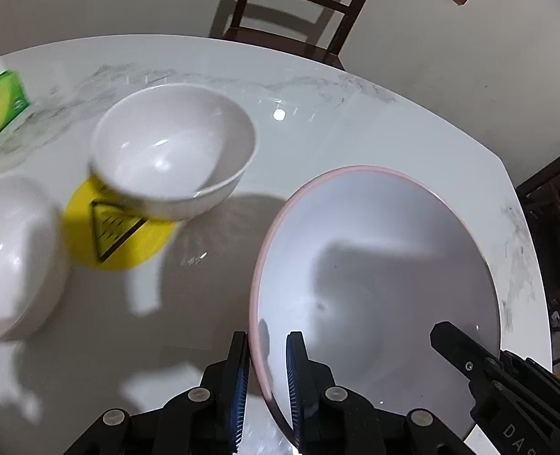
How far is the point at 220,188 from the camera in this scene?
0.529 feet

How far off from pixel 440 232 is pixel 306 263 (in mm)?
87

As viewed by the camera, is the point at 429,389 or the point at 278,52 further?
the point at 278,52

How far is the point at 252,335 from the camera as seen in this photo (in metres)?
0.087

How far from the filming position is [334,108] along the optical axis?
34.3 cm

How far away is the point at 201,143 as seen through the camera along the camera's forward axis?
0.235 metres

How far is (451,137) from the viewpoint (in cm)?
44.1

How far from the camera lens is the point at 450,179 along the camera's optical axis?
1.200 ft

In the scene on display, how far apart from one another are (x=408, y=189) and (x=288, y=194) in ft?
0.400

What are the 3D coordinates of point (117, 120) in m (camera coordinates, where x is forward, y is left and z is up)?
(0.172, 0.117, 0.083)

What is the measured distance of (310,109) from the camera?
32.4cm

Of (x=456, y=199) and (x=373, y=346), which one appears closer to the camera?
(x=373, y=346)

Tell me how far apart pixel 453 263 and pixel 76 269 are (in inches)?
10.28

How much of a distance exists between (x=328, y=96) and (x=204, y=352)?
1.122 feet

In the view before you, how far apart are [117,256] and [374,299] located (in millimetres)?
188

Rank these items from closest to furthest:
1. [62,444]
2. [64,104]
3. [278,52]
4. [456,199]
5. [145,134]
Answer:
[62,444], [145,134], [64,104], [456,199], [278,52]

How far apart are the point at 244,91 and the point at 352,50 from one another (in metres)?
0.815

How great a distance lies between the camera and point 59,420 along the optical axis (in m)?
0.113

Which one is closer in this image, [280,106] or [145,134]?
[145,134]

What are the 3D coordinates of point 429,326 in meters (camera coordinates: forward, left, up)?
(0.163, -0.102, -0.063)

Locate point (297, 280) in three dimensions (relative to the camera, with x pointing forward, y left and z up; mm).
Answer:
(166, -11, -31)

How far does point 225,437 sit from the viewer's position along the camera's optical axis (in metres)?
0.057

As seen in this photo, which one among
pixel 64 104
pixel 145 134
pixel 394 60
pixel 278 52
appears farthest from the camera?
pixel 394 60
